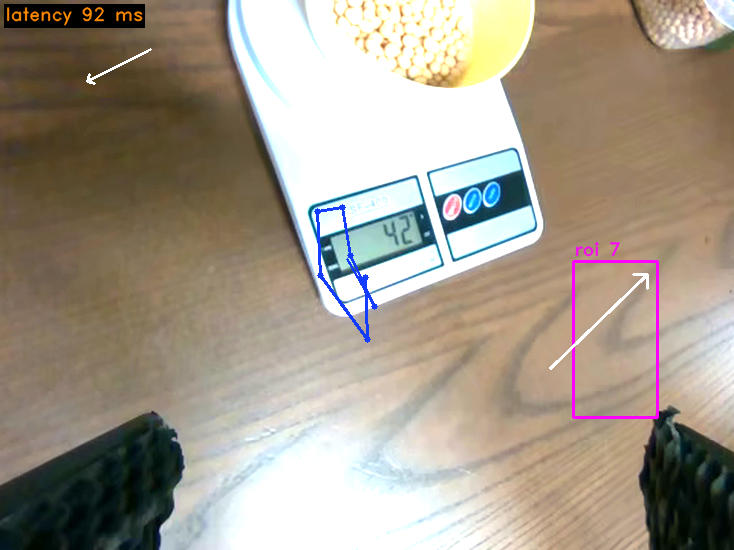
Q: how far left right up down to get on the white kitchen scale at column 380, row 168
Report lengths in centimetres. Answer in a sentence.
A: Move 2.0 cm to the left and 0.3 cm up.
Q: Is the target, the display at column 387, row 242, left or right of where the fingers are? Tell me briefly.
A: Should be left.
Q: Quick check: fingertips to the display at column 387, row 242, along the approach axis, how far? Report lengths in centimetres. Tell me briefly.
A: Approx. 18.7 cm.
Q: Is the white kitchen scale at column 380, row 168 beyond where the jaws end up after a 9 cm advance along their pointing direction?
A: yep
